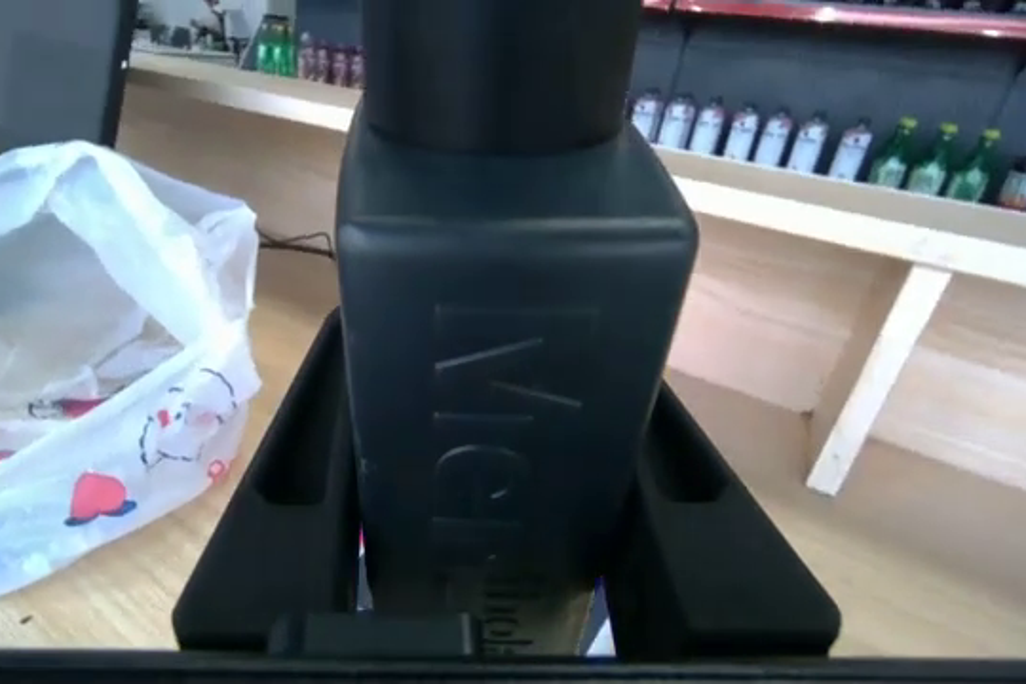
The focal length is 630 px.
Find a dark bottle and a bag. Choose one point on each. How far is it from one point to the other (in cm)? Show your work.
Dark bottle: pixel (513, 217), depth ≈ 5.6 cm
Bag: pixel (82, 238), depth ≈ 40.2 cm
Difference in the image plane ≈ 23.8 cm
Depth difference = 40.2 - 5.6 = 34.6 cm
Straight-line distance = √(difference in the image plane² + depth difference²) = √(23.8² + 34.6²) = 42.0 cm
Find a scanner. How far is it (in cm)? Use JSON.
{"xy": [485, 437], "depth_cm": 6.9}
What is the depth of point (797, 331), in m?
0.459
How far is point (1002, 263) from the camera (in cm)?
30.4
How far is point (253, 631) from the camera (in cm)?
6.2
